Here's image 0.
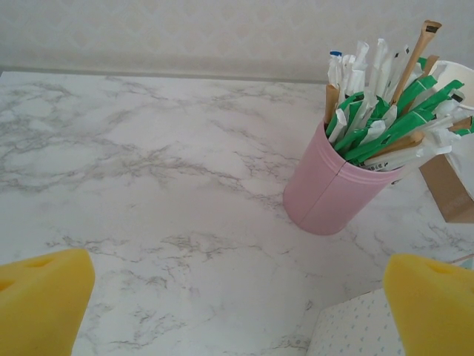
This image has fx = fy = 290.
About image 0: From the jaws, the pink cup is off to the right as seen in the photo.
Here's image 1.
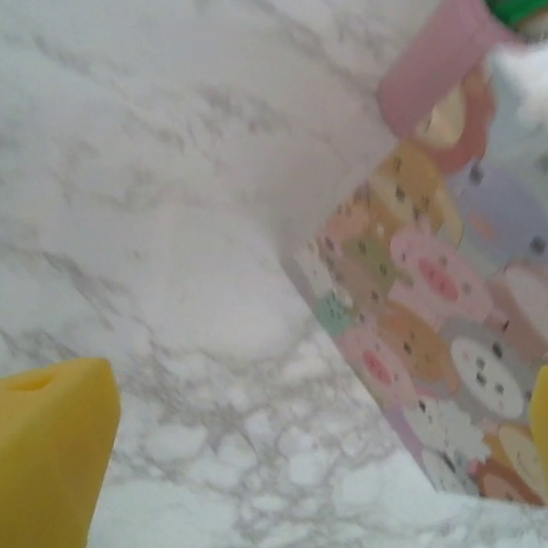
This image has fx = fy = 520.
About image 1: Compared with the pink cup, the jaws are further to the left in the image.
